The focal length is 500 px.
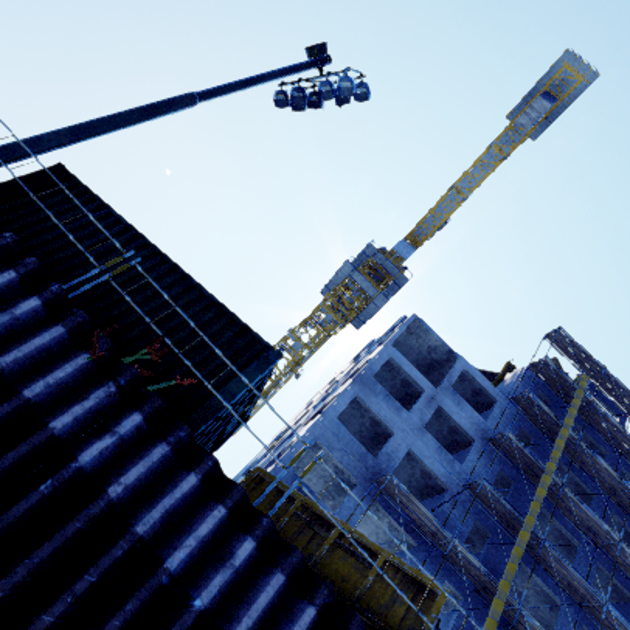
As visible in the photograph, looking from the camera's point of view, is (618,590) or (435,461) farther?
(618,590)

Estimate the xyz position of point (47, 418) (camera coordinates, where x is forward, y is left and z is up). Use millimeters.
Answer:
(5454, 3113, -1199)

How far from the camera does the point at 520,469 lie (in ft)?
100.0

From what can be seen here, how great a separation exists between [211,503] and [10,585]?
85.9 inches

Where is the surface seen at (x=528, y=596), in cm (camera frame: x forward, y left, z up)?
(2911, -1167, -1569)

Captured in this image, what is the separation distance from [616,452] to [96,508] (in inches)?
1384

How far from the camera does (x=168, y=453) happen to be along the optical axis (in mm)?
5849

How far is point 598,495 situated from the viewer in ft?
107

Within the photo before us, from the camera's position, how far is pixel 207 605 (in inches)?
205

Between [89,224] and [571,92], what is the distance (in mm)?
45948

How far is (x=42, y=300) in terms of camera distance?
19.9 feet

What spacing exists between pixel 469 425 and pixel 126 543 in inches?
1113

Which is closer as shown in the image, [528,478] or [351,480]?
[351,480]

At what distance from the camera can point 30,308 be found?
5.93 m

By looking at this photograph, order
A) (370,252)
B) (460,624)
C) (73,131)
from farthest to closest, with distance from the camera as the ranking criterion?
(370,252), (460,624), (73,131)

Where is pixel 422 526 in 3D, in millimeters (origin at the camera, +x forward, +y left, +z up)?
(24940, -5106, -10341)

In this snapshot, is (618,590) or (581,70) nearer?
(618,590)

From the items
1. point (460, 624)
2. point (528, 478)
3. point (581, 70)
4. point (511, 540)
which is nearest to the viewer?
point (460, 624)

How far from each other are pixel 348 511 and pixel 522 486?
1193cm

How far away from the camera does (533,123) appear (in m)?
43.8

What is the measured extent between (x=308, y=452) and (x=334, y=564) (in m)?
19.9

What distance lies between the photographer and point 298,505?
28.0 ft

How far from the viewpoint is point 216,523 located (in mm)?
5680
